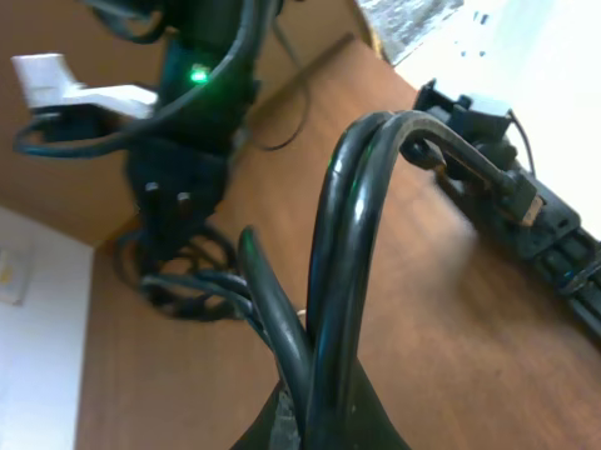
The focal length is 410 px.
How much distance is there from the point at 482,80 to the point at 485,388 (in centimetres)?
28.6

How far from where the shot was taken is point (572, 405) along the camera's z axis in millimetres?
330

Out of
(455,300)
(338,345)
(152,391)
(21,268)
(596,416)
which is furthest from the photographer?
(21,268)

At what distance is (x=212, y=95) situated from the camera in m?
0.24

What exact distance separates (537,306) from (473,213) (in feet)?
0.45

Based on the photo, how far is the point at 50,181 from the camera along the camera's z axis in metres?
0.91

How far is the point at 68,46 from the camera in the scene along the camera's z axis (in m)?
0.74

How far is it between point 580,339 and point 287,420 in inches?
15.52

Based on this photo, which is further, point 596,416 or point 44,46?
point 44,46

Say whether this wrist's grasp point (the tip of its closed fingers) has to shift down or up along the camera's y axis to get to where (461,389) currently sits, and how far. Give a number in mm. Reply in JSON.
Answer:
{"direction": "down", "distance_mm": 130}

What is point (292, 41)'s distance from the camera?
0.84 m

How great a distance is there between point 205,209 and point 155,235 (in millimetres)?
46

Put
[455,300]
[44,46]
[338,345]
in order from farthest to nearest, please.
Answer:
1. [44,46]
2. [455,300]
3. [338,345]

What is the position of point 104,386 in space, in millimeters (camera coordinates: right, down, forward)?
(-345, 287, 745)

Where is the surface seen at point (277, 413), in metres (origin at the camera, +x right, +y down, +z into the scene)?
(-0.004, 0.030, 0.065)

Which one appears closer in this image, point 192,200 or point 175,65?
point 175,65

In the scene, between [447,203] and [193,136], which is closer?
[193,136]

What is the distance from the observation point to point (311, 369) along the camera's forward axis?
0.235 feet

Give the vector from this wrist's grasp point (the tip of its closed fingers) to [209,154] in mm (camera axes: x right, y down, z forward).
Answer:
(-63, -78, 163)

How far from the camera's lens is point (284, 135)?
0.81 metres

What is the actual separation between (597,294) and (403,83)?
0.46 meters

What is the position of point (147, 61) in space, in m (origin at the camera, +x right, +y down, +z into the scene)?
(-0.288, -0.309, 0.792)

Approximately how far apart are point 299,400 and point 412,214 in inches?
19.29

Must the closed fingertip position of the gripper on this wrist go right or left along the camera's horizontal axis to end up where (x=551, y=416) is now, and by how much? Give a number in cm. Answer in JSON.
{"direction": "right", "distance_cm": 21.3}

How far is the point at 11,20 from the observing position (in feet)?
2.27

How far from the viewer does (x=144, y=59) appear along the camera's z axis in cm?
78.7

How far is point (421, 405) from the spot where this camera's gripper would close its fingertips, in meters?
0.37
